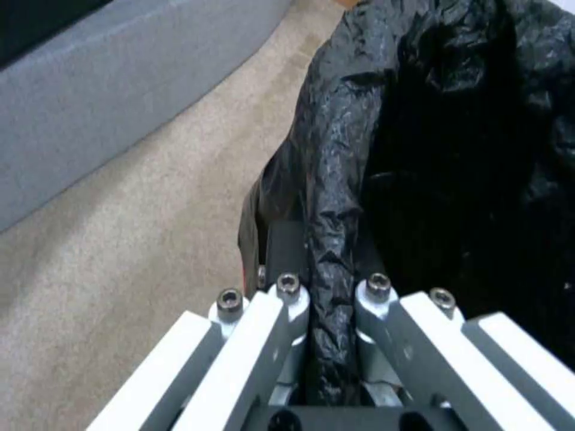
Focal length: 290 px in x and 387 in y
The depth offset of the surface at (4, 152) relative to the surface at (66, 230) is -8.1 cm.
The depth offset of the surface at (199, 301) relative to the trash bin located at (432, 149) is 26.8 cm.
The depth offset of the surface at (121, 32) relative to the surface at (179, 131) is -16.8 cm.
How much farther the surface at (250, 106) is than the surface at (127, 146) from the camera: 12.7 cm.
